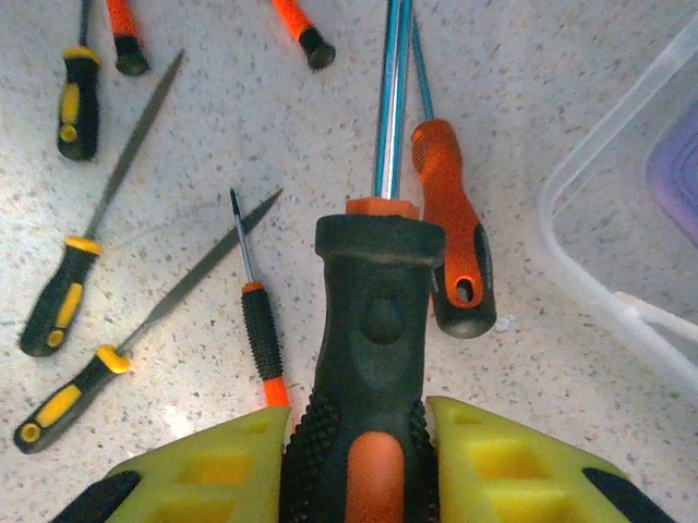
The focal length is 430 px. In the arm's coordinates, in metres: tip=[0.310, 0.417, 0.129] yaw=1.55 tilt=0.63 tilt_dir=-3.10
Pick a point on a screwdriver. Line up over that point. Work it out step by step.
Screwdriver: pixel (375, 305)
Spot straight below the gripper: (356, 424)
Offset right in the image ≈ 0.004 m
Offset up in the image ≈ 0.024 m
Image right, in the arm's axes = (cos(yaw), sin(yaw)) = (cos(1.55), sin(1.55)) = (0.021, 1.000)
Image up, in the arm's axes = (-sin(yaw), cos(yaw)) = (-1.000, 0.021)
Move = offset right · image right + offset up · image up = 0.004 · (0.021, 1.000) + 0.024 · (-1.000, 0.021) = (-0.024, 0.005) m
Target = tip + move = (0.310, 0.417) + (-0.024, 0.005) = (0.286, 0.422) m
Distance to move = √((-0.024)² + 0.005²) = 0.025 m
Lined up to begin with (within 0.02 m)? 0.025 ≥ 0.02, so no
